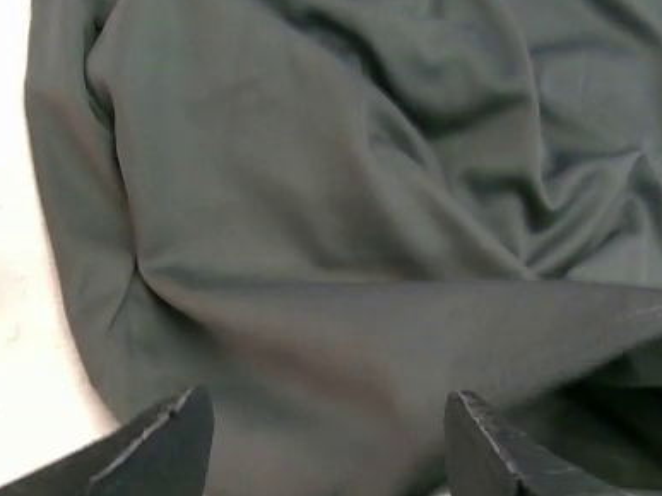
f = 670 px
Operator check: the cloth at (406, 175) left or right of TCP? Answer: Should be right.
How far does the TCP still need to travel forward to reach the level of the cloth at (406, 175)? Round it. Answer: 13 cm along the approach axis.
